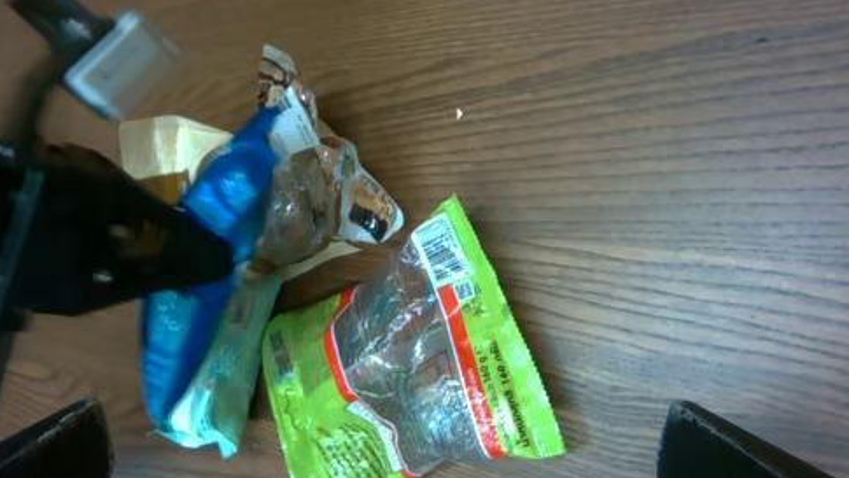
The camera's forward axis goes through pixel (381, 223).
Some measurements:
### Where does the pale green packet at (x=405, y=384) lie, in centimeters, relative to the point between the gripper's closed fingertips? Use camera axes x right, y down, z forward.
(1.3, 5.3, 21.4)

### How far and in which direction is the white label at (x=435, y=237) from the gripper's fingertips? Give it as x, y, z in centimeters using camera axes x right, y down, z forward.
(3.1, -2.7, 23.2)

